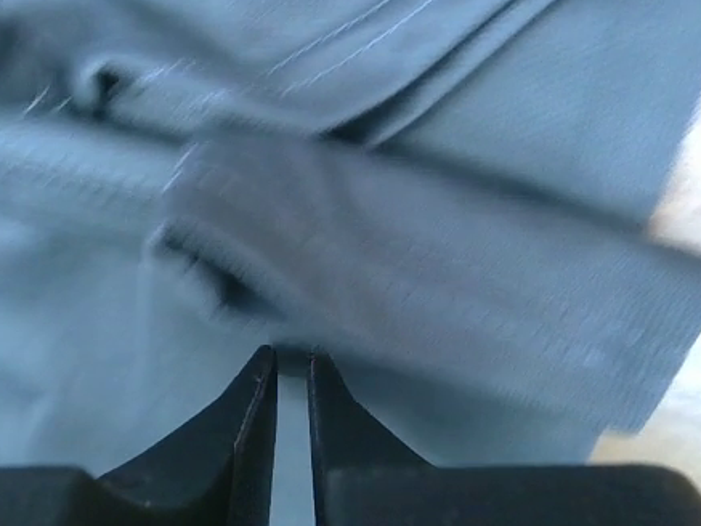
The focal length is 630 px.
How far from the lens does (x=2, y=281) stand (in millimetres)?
156

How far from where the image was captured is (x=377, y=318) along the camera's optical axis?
11.0 cm

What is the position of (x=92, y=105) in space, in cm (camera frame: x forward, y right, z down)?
(13.3, -5.6, -3.4)

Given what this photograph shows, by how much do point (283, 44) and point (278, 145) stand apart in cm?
2.5

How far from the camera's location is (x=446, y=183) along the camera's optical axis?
4.77 inches

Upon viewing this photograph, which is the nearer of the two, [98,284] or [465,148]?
[465,148]

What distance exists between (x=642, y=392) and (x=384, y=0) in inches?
3.41

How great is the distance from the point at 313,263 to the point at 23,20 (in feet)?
0.297

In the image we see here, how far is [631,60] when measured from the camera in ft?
0.387

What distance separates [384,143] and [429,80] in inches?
0.59

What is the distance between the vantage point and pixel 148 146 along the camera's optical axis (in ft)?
0.420

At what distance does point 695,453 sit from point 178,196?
0.122m

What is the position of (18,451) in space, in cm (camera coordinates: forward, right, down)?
(17.7, -9.7, 5.5)

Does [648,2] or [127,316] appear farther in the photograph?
[127,316]

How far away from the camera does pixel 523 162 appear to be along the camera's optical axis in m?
0.127

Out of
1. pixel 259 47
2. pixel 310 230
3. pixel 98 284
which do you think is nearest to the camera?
pixel 310 230

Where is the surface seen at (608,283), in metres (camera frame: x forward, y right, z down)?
(0.114, 0.046, 0.004)

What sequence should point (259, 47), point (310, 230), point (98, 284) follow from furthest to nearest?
point (98, 284) → point (259, 47) → point (310, 230)

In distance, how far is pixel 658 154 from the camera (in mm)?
121

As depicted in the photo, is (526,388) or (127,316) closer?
(526,388)

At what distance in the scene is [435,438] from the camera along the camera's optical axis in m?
0.150

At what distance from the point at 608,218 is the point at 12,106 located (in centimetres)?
12.9

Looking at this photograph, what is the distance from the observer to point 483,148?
12.8 cm
